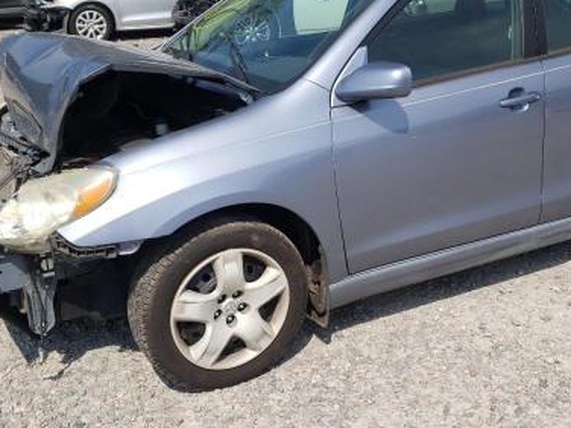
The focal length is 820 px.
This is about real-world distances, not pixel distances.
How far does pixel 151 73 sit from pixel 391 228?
123 centimetres

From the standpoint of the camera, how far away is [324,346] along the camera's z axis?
3.81 m

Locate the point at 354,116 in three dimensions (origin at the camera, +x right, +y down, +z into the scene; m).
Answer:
(0.29, -0.41, 3.42)

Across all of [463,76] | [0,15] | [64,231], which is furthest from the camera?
[0,15]

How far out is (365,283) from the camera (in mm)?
3639

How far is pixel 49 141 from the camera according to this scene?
3331 mm

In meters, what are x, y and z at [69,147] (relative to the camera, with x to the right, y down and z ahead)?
(-0.98, -0.30, 3.81)

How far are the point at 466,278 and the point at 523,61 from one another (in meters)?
1.23

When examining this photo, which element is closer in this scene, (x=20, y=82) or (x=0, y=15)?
(x=20, y=82)

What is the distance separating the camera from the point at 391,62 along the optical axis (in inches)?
134

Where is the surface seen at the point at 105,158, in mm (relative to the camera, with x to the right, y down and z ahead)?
(-703, -219, 3263)

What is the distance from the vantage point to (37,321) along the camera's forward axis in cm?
330

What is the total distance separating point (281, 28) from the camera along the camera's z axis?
3.94m

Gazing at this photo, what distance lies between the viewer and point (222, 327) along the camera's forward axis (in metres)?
3.39

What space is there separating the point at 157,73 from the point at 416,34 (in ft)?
3.82

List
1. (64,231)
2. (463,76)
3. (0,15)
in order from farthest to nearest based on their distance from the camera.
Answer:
(0,15) > (463,76) > (64,231)

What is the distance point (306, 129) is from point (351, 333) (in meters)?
1.10

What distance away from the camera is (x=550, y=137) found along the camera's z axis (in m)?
3.89

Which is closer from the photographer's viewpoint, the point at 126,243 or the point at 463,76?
the point at 126,243

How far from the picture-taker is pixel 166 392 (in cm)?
350

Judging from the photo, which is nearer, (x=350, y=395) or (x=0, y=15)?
(x=350, y=395)

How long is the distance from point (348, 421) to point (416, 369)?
47cm

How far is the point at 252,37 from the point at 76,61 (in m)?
0.95
